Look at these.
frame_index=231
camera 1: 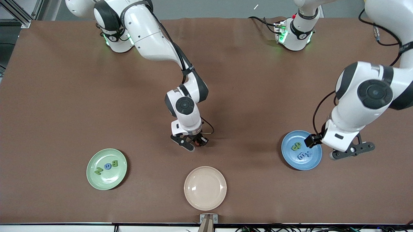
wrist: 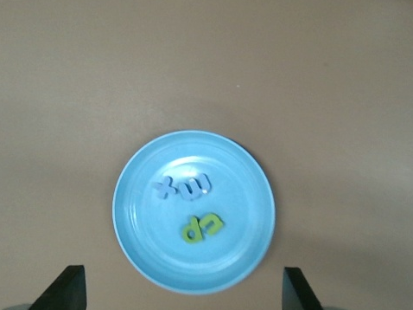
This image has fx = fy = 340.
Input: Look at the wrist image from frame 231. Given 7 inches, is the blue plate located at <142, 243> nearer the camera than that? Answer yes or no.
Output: no
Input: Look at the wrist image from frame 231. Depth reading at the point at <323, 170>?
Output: The point at <323, 170> sits about 16.3 inches away.
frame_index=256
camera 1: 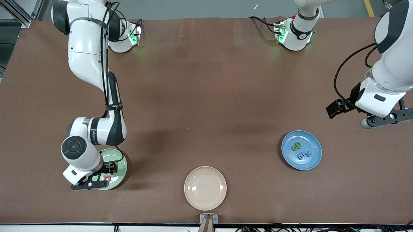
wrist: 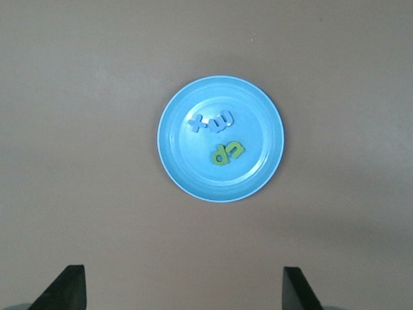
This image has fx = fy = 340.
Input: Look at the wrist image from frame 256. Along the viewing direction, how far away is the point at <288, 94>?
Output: 21.2 inches or so.
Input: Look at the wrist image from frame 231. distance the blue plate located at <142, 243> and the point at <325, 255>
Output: I get 9.0 inches.
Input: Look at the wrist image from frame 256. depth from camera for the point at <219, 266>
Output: It's roughly 22.6 inches from the lens.
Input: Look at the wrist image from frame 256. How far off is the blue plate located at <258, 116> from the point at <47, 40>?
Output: Straight line: 14.8 inches.
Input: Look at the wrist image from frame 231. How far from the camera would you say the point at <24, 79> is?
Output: Maybe 17.9 inches.
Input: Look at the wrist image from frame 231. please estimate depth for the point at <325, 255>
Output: 16.3 inches from the camera.
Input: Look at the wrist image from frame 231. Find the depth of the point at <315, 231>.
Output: Depth: 16.4 inches.
